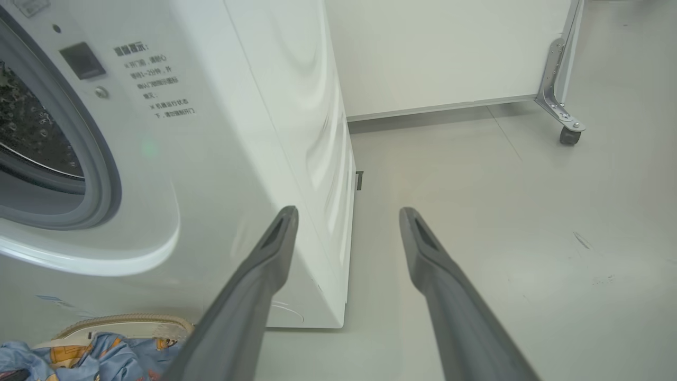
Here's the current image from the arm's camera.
1. am i right that the surface at (x=165, y=62) is further from camera than the surface at (x=383, y=268)
Yes or no?
No
2. What's the depth to the surface at (x=495, y=181) (inches)?
24.6 inches
3. need distance the surface at (x=329, y=85) to the surface at (x=386, y=96)
(in inches)
13.5 inches
4. What is the distance between the camera and the surface at (x=329, y=85) (inches)?
18.4 inches
5. Can you tell how far the surface at (x=386, y=96) is from the camera (inches)?
29.8 inches
6. I need to know: is the surface at (x=614, y=46) over 77 inches from the camera? Yes or no?
No
